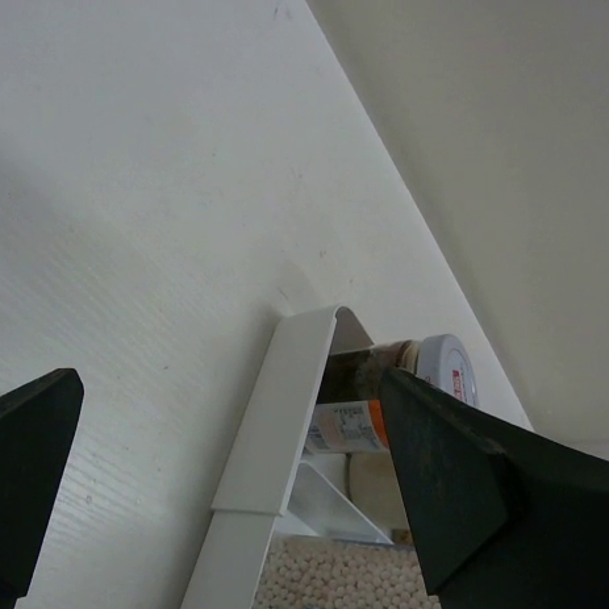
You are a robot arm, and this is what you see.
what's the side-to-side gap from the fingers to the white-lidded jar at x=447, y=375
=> 4.2 inches right
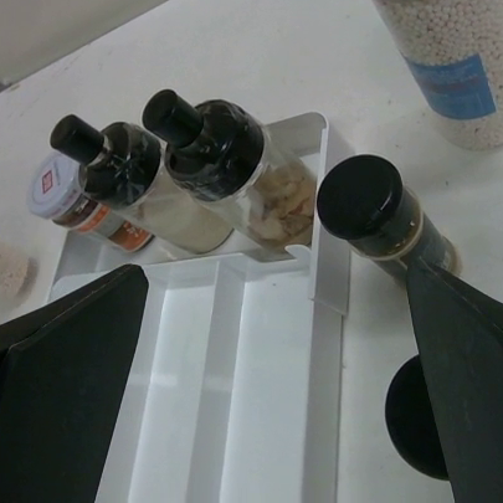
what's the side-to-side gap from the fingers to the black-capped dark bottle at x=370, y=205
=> 1.5 inches right
